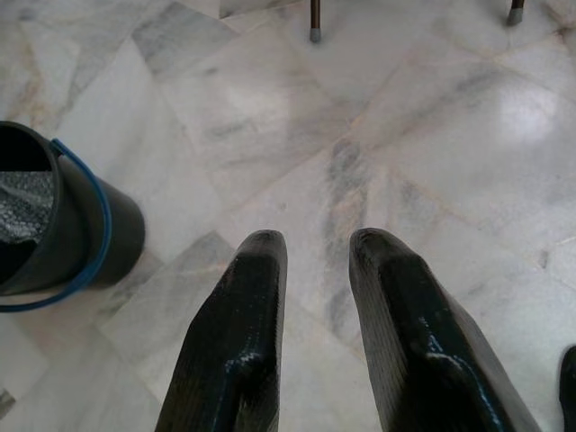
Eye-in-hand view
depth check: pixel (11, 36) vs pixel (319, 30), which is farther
Pixel (11, 36)
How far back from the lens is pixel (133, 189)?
841 millimetres
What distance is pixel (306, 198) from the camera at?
746 millimetres
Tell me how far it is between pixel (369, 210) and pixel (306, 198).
128 millimetres
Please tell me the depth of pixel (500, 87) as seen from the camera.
719 millimetres
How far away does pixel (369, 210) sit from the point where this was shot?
713 millimetres
